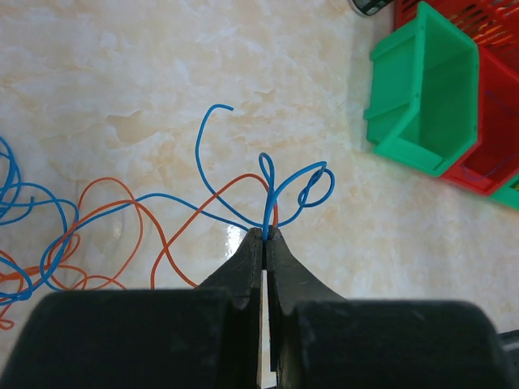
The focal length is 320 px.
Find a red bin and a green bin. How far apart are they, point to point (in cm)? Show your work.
Red bin: at (489, 165), depth ≈ 48.5 cm
Green bin: at (411, 105), depth ≈ 34.9 cm
Gap in the image plane ≈ 19.3 cm
Depth gap = 48.5 − 34.9 = 13.6 cm
Distance = √(gap in the image plane² + depth gap²) = √(19.3² + 13.6²) = 23.6 cm
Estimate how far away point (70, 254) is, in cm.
24.8
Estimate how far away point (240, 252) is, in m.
0.110
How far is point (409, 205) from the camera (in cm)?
44.1
